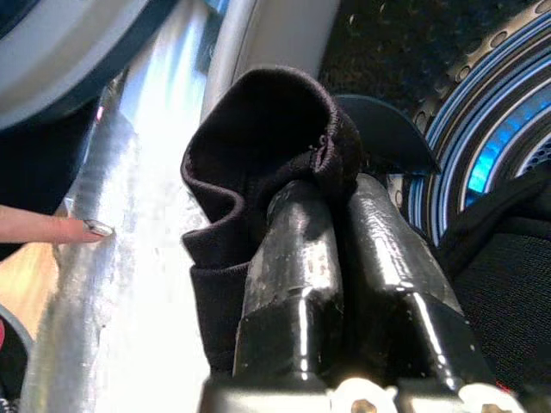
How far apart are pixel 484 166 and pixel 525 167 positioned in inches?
2.44

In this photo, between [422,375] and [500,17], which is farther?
[500,17]

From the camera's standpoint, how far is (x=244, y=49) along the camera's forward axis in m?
0.180

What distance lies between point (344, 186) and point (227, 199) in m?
0.036

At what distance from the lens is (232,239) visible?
95 millimetres

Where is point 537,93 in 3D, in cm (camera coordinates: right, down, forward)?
(42.4, -17.7, 56.4)

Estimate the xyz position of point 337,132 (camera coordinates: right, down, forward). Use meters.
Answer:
(0.012, -0.014, 0.071)

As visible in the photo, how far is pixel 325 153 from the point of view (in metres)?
0.071

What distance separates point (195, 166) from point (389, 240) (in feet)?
0.222

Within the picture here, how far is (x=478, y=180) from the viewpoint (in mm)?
623

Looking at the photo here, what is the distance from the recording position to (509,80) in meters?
0.571

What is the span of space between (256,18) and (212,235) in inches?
5.19

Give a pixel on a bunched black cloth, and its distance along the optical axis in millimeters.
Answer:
[257, 129], 105 millimeters

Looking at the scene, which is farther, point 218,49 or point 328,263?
point 218,49

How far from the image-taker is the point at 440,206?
645 millimetres

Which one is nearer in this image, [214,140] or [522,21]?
[214,140]

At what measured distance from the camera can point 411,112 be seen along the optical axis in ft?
2.056

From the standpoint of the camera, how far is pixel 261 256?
6.5 centimetres
